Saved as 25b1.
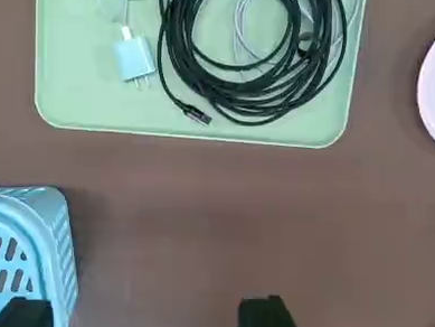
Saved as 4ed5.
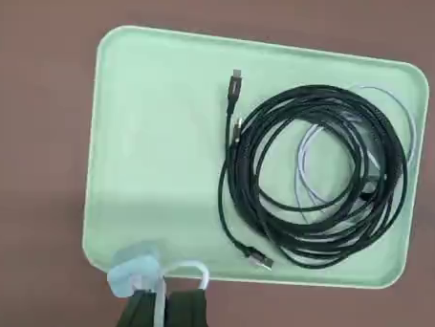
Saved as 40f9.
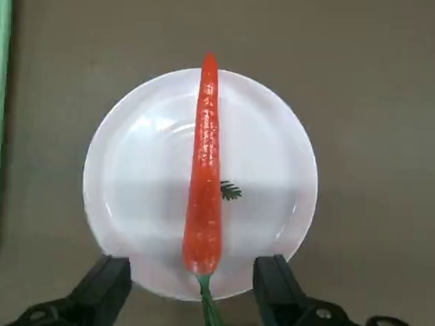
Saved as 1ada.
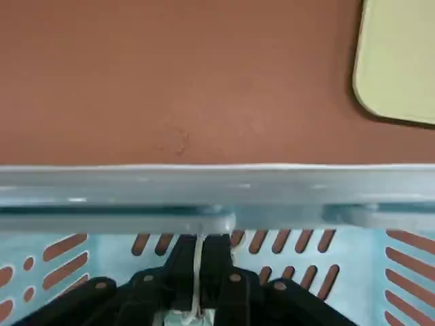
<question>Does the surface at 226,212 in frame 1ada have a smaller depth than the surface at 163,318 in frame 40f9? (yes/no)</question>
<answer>Yes.</answer>
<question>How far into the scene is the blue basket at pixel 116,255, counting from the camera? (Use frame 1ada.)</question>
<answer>241 mm.</answer>
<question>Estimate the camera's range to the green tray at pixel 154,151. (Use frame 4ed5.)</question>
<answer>406 mm.</answer>
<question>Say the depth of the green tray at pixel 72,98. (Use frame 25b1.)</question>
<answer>516 mm.</answer>
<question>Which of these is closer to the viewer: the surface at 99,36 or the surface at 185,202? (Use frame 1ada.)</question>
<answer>The surface at 185,202.</answer>
